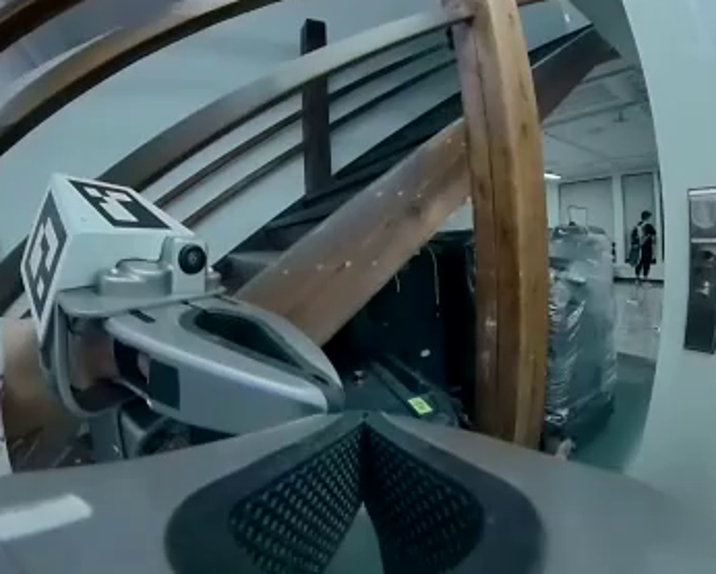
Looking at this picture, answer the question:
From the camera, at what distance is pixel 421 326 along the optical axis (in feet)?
4.826

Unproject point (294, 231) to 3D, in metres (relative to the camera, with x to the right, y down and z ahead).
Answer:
(-0.288, -0.252, 1.396)

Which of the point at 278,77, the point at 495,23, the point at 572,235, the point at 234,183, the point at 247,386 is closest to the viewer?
the point at 247,386

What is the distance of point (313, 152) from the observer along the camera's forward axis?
200.6 cm

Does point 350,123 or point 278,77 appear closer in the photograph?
point 278,77

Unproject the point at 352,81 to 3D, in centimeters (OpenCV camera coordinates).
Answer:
(-5.3, -149.5, 202.3)

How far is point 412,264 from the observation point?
1.406m

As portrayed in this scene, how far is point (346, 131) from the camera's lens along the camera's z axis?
2079mm

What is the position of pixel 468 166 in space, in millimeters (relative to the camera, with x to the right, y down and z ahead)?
(324, -352, 845)

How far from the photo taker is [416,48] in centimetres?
215.0

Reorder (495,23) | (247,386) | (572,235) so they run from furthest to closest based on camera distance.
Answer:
(572,235)
(495,23)
(247,386)

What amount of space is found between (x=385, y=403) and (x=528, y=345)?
0.428 meters

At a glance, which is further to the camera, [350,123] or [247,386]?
[350,123]

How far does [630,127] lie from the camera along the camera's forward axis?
253.2cm

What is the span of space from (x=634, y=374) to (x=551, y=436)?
4.073 feet

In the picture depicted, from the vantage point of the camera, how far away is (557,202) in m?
3.400

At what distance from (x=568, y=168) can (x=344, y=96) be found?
281.4 centimetres

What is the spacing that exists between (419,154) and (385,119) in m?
1.664

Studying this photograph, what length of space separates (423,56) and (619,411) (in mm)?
2961

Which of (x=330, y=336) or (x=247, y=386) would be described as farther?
(x=330, y=336)

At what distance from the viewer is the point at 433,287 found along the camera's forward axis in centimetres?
148.0

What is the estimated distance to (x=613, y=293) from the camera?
1293 millimetres

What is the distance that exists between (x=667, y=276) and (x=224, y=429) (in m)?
0.829
